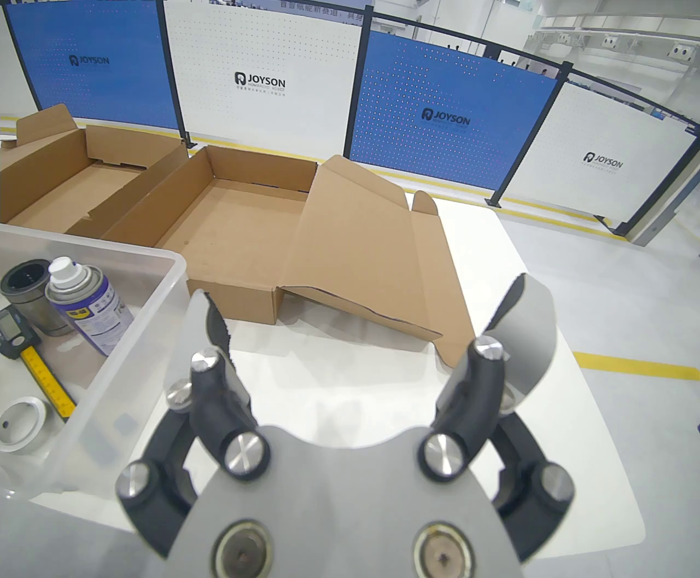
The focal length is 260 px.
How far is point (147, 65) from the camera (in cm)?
191.6
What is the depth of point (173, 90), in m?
2.04
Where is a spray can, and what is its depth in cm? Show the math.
Position in the image: (81, 292)
Edge pixels: (68, 319), (108, 280)
Apparent size = √((108 − 68)² + (319 − 280)²) = 56 px
Actual size ≈ 4.6 cm
Distance from the camera = focal length × actual size / apparent size = 260 × 4.6 / 56 = 21.4 cm
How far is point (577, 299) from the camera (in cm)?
168.2
